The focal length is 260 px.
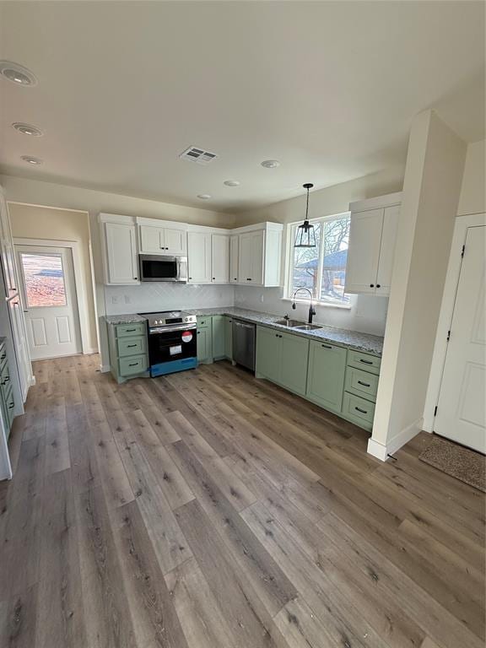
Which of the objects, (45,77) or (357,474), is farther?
(357,474)

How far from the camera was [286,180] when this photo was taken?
3.28 meters

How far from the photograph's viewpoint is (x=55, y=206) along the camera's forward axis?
11.8ft

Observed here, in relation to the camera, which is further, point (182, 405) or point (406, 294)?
point (182, 405)

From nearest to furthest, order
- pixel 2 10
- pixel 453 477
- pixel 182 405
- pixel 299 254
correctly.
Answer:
pixel 2 10 → pixel 453 477 → pixel 182 405 → pixel 299 254

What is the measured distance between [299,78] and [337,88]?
262 millimetres

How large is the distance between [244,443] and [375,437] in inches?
47.8

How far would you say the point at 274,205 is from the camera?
436 centimetres

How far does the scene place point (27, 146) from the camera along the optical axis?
2.45 metres

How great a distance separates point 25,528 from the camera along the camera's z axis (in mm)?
1683

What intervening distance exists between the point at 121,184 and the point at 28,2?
2.54m

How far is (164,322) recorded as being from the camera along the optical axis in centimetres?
397

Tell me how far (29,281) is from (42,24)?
431 cm

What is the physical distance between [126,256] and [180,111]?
246 cm

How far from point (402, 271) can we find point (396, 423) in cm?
137

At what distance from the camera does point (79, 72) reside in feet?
5.03

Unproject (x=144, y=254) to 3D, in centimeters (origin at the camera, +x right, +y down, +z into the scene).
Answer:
(-150, -106, 404)

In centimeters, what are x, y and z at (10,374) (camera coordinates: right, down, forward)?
(-250, 54, 283)

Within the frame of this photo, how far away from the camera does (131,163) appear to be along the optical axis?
280cm

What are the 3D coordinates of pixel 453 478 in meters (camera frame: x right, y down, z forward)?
(1.73, 1.27, 2.16)

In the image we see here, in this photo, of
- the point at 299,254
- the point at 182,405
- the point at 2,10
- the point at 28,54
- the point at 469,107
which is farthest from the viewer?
the point at 299,254

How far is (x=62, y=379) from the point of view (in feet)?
13.1

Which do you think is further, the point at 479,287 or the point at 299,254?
the point at 299,254
